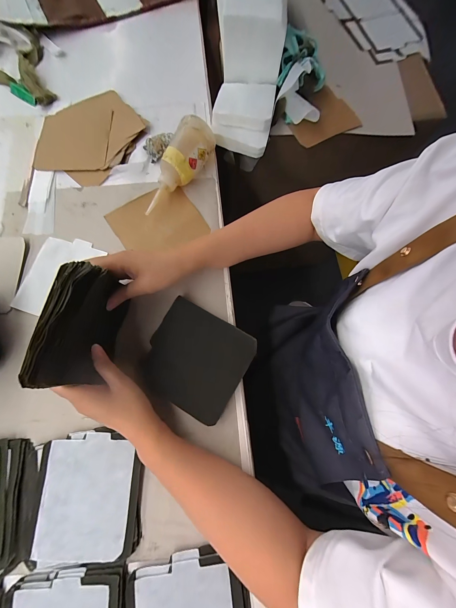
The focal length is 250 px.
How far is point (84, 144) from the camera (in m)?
0.452
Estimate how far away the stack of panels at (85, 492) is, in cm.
30.9
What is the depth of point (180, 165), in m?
0.378
